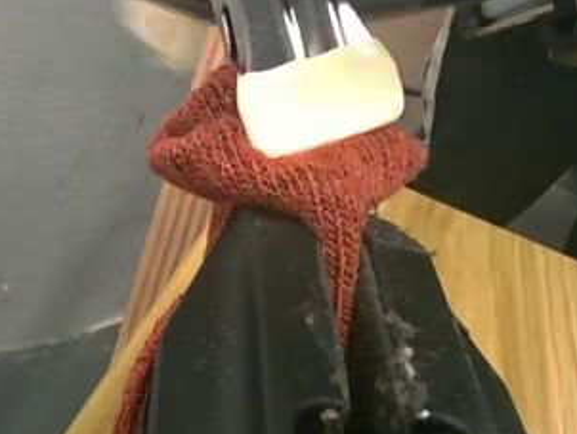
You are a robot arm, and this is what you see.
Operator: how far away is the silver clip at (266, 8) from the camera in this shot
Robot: 3.4in
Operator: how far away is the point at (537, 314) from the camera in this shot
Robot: 18.2in
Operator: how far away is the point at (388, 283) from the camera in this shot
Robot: 3.0in
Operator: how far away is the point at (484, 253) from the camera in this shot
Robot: 20.2in
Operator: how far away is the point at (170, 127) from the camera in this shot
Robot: 3.7in
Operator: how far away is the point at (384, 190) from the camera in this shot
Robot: 3.5in
